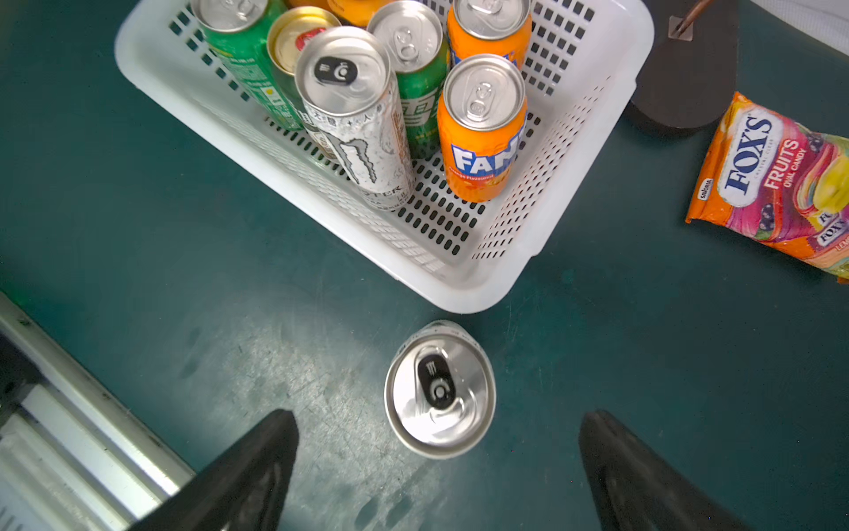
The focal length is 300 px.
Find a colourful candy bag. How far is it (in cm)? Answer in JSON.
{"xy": [774, 178], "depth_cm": 28.5}
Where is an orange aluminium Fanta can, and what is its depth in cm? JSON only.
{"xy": [482, 111], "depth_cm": 19.9}
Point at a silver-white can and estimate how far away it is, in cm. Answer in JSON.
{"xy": [440, 379], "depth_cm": 14.6}
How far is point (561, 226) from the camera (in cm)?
31.2
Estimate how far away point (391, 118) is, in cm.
18.6
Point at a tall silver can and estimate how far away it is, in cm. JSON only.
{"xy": [346, 82], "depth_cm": 16.8}
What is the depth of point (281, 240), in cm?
31.3
